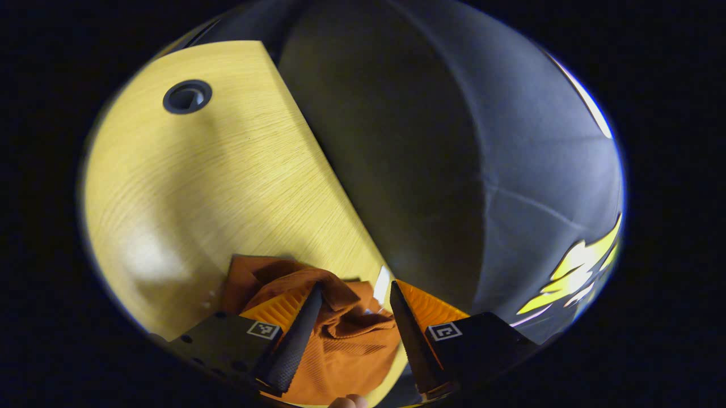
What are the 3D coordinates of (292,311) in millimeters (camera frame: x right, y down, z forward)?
(-38, 66, 81)

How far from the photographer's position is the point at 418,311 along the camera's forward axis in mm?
81

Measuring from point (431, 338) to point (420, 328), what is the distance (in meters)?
0.01

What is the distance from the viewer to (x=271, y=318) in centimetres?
7.0

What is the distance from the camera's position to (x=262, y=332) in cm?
5.2

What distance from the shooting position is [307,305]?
9.4 cm

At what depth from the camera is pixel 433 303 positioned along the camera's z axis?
8.8 cm

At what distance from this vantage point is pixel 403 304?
9.1 cm

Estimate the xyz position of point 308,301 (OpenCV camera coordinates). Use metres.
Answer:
(-0.033, 0.068, 0.098)

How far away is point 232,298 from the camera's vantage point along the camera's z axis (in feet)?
0.32

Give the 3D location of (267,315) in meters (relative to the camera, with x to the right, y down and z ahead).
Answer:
(-0.050, 0.066, 0.072)

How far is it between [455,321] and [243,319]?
98 mm

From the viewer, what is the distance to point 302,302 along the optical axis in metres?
0.09

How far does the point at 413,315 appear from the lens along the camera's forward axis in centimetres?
7.7
